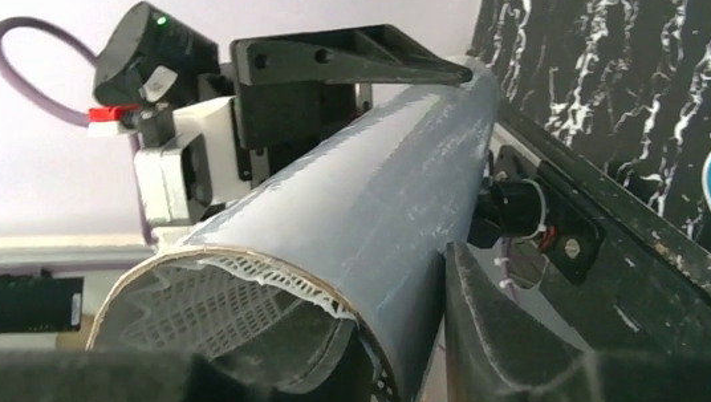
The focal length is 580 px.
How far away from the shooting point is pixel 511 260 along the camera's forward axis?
679mm

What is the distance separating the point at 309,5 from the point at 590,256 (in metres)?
0.477

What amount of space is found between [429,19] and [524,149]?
0.273 metres

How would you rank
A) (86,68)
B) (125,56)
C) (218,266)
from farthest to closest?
(86,68) → (125,56) → (218,266)

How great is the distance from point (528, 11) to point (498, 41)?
0.070m

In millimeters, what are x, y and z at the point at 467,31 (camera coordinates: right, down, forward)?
(168, -253, 835)

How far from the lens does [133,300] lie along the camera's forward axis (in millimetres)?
104

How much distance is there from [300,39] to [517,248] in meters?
0.436

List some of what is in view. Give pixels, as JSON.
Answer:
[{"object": "shuttlecock", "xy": [211, 307]}]

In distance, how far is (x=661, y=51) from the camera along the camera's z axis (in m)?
0.458

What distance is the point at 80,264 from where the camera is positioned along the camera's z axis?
2.685 ft

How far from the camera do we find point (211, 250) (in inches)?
4.28

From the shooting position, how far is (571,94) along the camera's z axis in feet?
1.876

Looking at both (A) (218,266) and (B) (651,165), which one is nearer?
(A) (218,266)

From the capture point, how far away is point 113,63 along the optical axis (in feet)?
1.168

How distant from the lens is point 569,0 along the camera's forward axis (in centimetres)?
57.4

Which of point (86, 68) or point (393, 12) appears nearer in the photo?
point (86, 68)

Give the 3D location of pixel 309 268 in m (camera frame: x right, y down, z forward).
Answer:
(-0.008, 0.012, 0.107)
